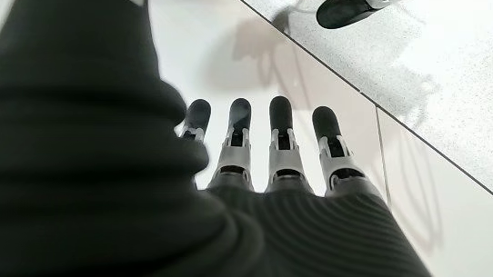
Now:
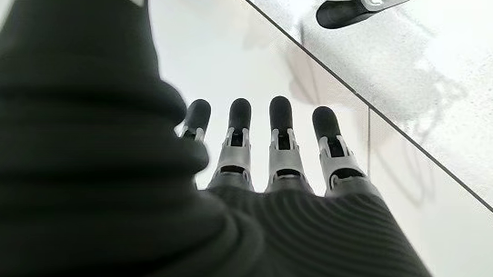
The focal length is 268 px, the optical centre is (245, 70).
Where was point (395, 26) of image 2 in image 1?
[395, 23]
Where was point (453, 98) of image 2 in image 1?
[458, 92]
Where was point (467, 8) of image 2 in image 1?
[467, 2]
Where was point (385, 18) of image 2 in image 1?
[385, 15]
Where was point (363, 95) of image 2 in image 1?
[367, 94]
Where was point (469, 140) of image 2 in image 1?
[476, 133]
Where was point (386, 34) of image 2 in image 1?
[387, 31]
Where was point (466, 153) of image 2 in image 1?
[473, 146]
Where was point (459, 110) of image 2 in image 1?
[465, 104]
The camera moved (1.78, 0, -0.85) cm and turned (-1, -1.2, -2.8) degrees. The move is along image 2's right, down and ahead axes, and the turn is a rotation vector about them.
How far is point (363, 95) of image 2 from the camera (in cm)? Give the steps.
In image 1: (367, 94)
Lens distortion: small
Corrected for the turn = (367, 94) rotated by (1, 1.2, 2.8) degrees = (372, 96)
Disparity in x = 372 - 363 = 9 px, too small to triangulate
Estimated depth ≈ 62.8 cm
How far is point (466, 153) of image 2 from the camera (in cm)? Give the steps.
In image 1: (473, 146)
Lens distortion: small
Corrected for the turn = (473, 146) rotated by (1, 1.2, 2.8) degrees = (478, 154)
Disparity in x = 478 - 466 = 12 px
Pixels from centre = 478 - 245 = 233 px
Depth = (focal length × move right - pixels from centre × move ahead) / disparity = (268 × 1.78 - 233 × (-0.85)) / 12 = (477.04 - (-198.05)) / 12 = 675.09 / 12 = 56.3 cm
